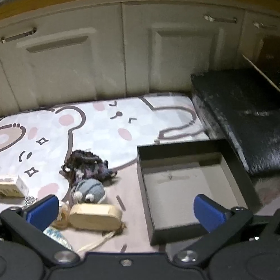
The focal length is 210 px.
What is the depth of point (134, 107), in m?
0.59
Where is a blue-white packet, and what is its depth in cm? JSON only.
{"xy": [57, 234], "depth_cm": 32.1}
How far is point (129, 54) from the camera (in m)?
0.53
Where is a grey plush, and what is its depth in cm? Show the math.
Pixel: (89, 189)
Endpoints: (87, 179), (88, 203)
Apparent span = √((88 - 87)² + (203 - 179)²) = 24 px
Actual span ≈ 4.3 cm
Distance = focal length × actual span / apparent span = 210 × 4.3 / 24 = 37.6 cm
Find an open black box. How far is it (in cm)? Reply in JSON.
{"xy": [188, 188], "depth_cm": 40.8}
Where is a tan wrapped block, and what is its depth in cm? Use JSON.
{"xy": [8, 185], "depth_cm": 37.2}
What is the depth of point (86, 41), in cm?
48.7
